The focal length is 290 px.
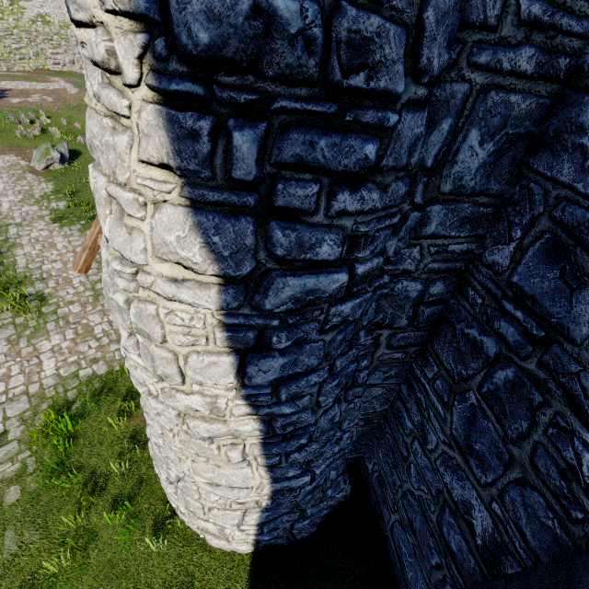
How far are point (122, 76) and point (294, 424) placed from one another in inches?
133

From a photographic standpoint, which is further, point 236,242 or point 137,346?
point 137,346

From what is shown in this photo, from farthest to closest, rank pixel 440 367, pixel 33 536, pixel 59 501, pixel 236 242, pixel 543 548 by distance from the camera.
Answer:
pixel 59 501 → pixel 33 536 → pixel 440 367 → pixel 543 548 → pixel 236 242

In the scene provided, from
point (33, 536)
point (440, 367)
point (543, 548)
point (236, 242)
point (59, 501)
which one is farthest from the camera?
point (59, 501)

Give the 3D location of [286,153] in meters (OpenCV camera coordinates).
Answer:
(-0.05, -0.83, 1.73)

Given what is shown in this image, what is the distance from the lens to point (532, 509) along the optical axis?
2.51 m

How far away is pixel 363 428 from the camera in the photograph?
5.30 meters

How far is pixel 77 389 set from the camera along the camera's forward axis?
7051mm

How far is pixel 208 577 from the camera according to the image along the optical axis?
15.7 ft

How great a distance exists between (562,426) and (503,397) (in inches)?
19.9

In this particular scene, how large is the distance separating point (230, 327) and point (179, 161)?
1291mm

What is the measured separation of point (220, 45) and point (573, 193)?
2481mm

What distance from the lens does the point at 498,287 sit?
2732 mm

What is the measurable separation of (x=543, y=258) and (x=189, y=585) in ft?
21.5

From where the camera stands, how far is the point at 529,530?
254cm

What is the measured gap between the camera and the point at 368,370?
397 centimetres

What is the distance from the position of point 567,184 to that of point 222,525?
6.04m

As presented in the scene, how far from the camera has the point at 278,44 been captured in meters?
1.44

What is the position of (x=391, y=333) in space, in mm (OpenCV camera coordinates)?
(1201, 484, 3643)

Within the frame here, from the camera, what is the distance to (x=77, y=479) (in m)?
5.66

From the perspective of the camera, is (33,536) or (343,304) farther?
(33,536)

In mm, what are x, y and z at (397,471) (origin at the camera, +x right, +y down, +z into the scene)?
(1650, 2848, 4734)

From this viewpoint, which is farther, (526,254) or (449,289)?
(449,289)
